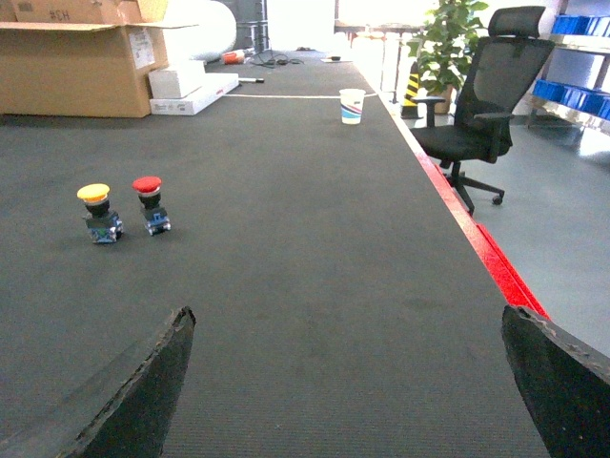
1. In three-dimensional space, how far apart are the spot at <369, 393> and the spot at <26, 338>?
a: 343 mm b: 197 mm
a
2. In three-dimensional space, how far apart are the spot at <113, 218> and the spot at <378, 267>?
a: 369 mm b: 799 mm c: 1729 mm d: 3744 mm
a
3. In three-dimensional space, how far apart are the spot at <182, 173> and the spot at <511, 283>?
a: 358 mm b: 623 mm c: 205 mm d: 1084 mm
b
4. Is the spot at <378, 267> more in the foreground than the spot at <369, 393>?
a: Yes b: No
b
5. Under 190 mm from the camera, the spot at <53, 299>?
a: No b: Yes
a
